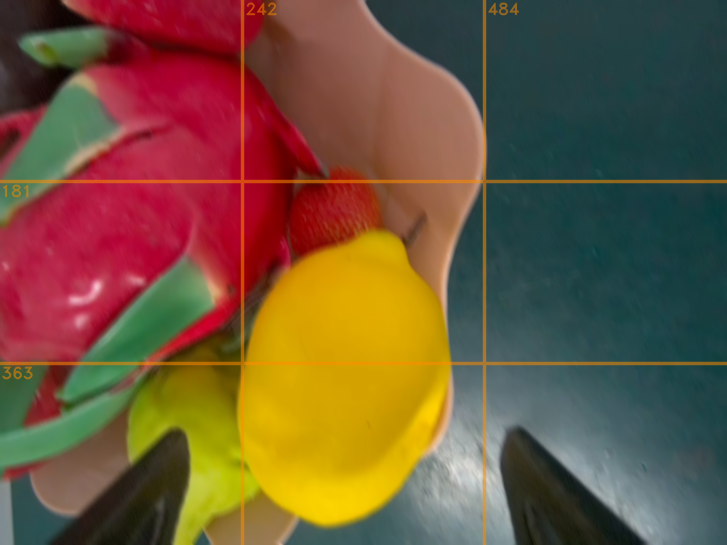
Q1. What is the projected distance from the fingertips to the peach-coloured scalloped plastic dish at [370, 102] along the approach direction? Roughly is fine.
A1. Something like 4 inches.

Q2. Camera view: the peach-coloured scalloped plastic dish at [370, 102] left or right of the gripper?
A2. Going by the photo, right.

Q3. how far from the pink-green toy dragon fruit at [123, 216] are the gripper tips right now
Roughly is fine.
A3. Something like 3 inches.

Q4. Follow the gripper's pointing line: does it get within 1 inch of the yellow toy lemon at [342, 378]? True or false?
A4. True

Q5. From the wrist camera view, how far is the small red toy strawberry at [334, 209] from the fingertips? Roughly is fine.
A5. Around 3 inches, I'd say.

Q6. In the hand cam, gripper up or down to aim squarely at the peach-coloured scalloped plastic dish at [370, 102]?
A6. Go up.

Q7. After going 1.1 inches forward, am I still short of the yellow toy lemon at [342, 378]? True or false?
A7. False

